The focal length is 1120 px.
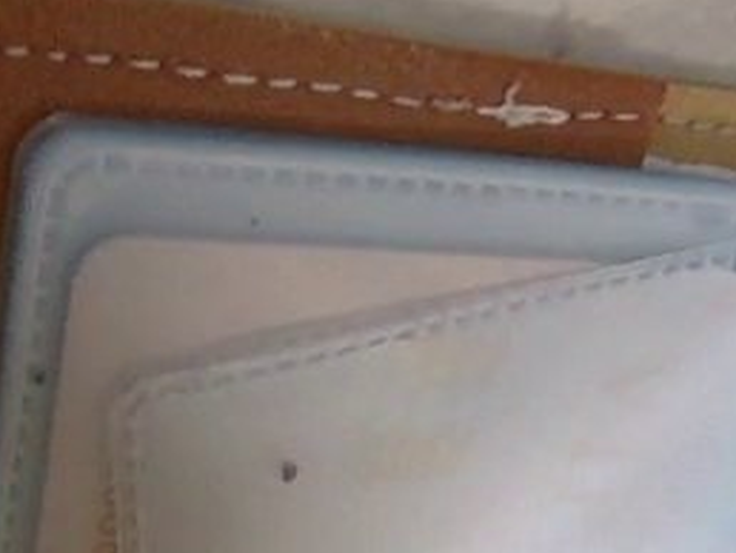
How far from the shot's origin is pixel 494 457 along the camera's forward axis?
0.283ft

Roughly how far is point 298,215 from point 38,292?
1.7cm

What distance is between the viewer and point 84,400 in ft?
0.227

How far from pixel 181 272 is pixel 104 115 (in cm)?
1.1

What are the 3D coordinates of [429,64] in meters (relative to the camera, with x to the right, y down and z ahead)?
(0.004, -0.013, 0.074)

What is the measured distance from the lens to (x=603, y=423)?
9.0cm

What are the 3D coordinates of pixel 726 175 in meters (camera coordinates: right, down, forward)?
(0.026, -0.007, 0.092)

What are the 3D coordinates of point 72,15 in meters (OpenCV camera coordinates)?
(-0.016, -0.014, 0.062)

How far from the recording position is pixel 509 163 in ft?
0.260

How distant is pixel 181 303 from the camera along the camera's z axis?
2.76 inches

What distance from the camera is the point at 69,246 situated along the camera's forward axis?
0.214ft

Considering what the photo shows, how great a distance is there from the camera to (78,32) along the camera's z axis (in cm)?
6.3

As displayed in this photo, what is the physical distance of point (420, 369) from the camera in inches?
3.17

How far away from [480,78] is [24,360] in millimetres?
34

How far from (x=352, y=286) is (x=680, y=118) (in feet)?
0.092

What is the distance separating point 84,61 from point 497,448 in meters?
0.043

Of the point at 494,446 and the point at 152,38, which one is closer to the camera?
the point at 152,38

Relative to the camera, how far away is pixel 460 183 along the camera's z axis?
7.7 cm

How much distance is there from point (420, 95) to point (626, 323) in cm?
2.6

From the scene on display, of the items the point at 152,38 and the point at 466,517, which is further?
the point at 466,517
